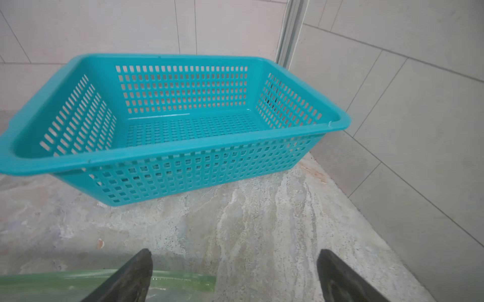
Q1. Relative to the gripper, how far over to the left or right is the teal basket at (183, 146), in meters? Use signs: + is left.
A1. 0.047

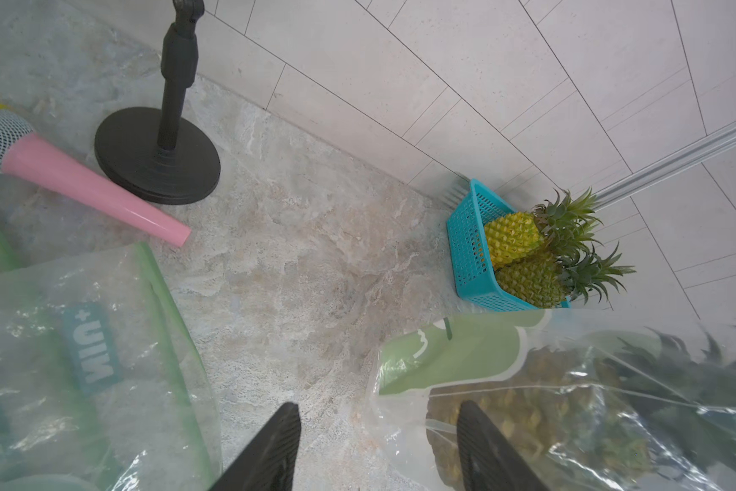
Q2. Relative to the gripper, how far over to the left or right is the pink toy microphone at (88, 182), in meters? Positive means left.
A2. 0.258

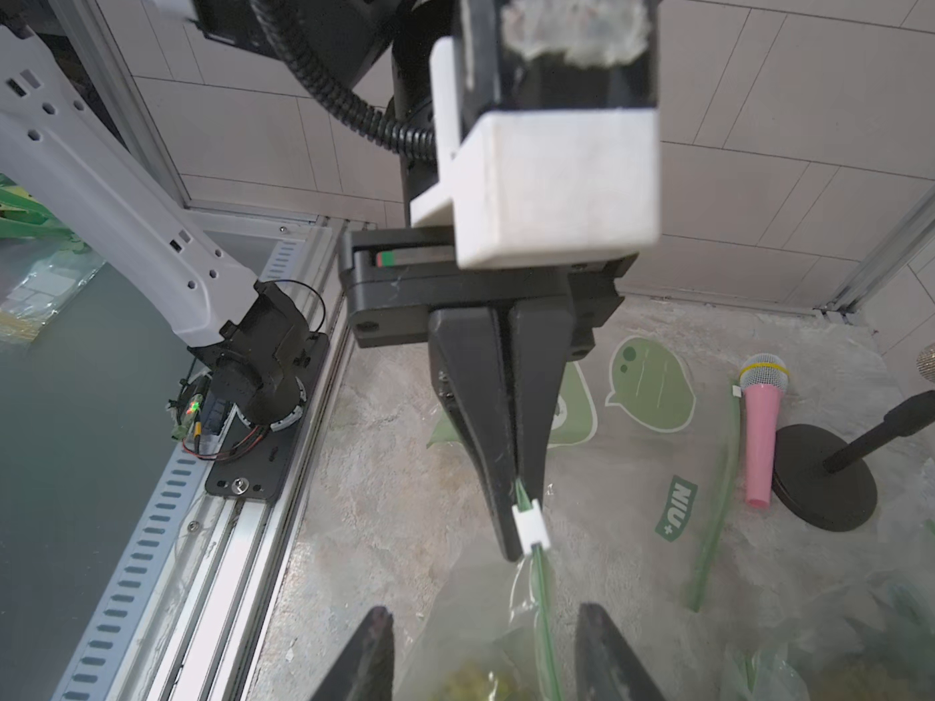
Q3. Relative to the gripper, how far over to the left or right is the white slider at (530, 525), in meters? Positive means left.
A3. -0.013

